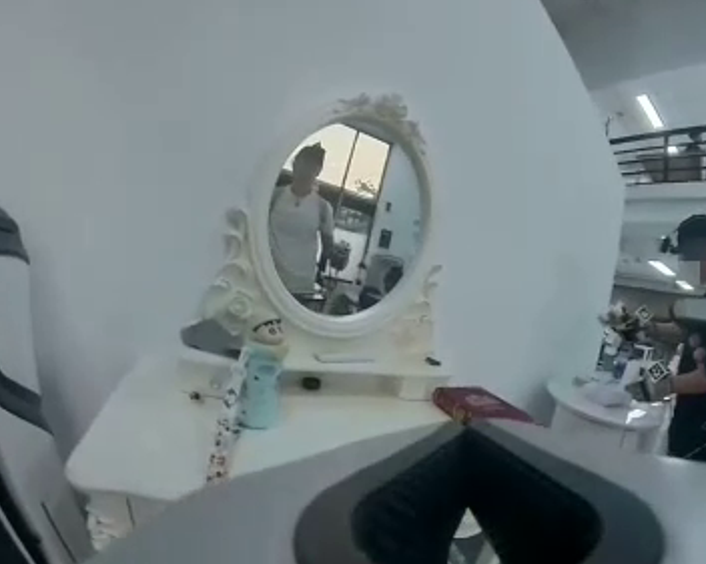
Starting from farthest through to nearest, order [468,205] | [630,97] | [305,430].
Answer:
[630,97]
[468,205]
[305,430]

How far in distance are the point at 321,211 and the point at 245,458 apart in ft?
2.053

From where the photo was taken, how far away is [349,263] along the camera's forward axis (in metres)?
0.913

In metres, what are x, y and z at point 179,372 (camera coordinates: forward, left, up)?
(0.721, 0.426, -0.211)

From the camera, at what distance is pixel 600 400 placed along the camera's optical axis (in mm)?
931

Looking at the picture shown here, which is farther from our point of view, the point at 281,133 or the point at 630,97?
the point at 630,97

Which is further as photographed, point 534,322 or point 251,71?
point 534,322

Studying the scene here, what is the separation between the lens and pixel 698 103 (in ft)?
7.626

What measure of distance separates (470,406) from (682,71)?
5.509m

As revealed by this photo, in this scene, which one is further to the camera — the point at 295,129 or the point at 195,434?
the point at 295,129

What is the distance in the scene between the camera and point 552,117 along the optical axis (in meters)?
1.039

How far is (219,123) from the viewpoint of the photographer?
0.699 meters

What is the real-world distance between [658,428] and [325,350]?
1309mm

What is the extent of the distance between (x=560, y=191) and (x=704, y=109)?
5.231m

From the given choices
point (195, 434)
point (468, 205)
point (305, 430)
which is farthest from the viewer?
point (468, 205)

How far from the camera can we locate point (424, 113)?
0.851m

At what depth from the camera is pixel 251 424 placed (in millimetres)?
578

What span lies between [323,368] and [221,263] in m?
0.366

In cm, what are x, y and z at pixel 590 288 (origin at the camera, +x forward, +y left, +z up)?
(128.3, -124.7, -3.5)

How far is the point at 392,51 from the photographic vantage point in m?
0.788

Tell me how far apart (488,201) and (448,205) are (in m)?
0.181

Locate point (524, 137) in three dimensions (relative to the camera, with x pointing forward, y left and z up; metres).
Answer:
(0.996, -0.646, 0.588)

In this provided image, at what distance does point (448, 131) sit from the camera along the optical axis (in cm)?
88.5
